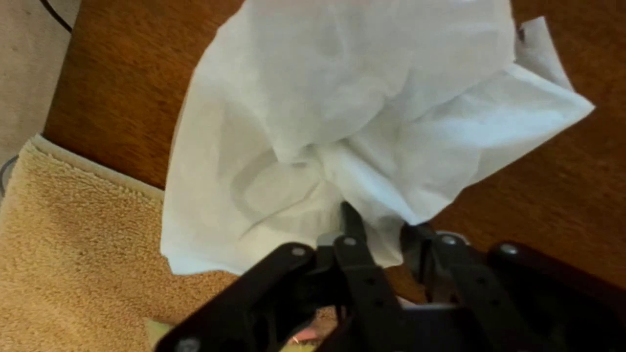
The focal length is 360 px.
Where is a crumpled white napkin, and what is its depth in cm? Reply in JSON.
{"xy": [342, 98], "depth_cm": 14.5}
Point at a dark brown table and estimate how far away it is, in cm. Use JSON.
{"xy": [122, 98], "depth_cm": 17.3}
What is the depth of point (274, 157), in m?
0.158
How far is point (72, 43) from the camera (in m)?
0.168
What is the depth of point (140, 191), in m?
0.187
